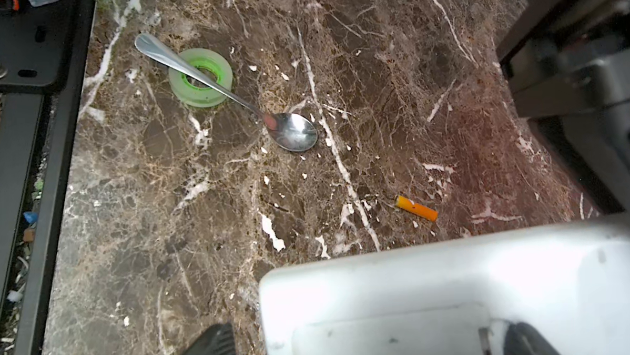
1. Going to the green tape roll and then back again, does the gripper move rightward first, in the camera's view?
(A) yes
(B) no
B
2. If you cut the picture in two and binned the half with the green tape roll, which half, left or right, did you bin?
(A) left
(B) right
A
